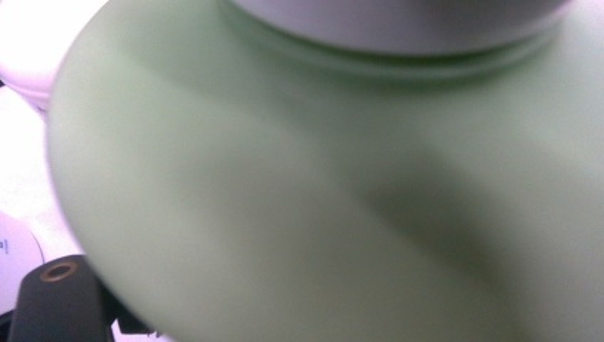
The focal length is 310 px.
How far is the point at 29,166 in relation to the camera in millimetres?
265

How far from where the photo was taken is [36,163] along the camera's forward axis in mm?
267

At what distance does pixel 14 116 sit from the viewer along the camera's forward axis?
0.969ft

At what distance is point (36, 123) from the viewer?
29.1 cm

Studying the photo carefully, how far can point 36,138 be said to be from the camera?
0.281m

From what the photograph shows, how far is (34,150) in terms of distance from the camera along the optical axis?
27.4cm

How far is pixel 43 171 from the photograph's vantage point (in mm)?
262

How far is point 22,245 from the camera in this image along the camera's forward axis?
0.205 meters
